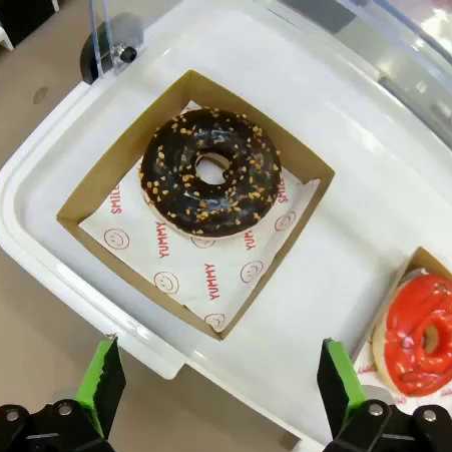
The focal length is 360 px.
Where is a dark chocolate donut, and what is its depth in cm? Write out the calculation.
Pixel: (202, 209)
Edges: (144, 157), (276, 189)
Span in pixels = √((276 − 144)² + (189 − 157)²) = 136 px
Actual span ≈ 8.8 cm
Distance = focal length × actual span ÷ span in pixels = 360 × 8.8 ÷ 136 = 23.3 cm
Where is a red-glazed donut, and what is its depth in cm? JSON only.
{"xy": [420, 341], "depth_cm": 22.9}
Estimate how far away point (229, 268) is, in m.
0.249
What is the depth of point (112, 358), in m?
0.126
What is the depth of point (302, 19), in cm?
28.7
